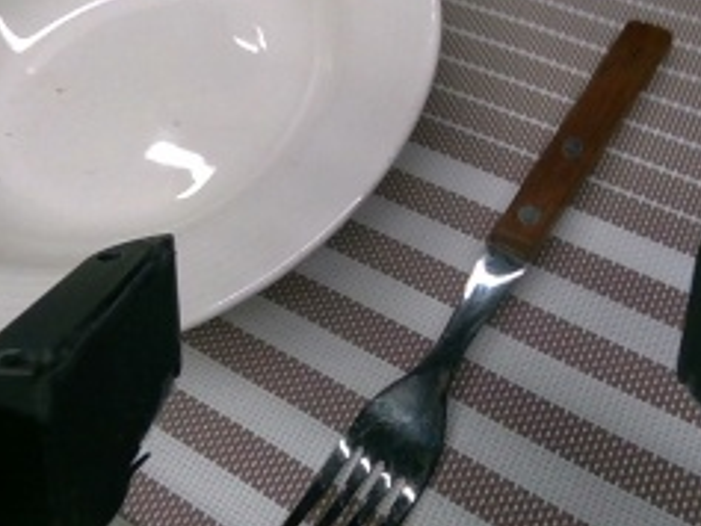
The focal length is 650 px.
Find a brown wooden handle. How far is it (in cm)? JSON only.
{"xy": [569, 158], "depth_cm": 18.7}
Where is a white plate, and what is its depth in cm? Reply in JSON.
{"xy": [119, 63], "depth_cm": 23.2}
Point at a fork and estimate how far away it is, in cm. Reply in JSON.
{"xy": [385, 453], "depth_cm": 16.2}
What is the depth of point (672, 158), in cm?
19.6
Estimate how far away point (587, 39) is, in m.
0.222
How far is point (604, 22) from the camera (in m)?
0.226
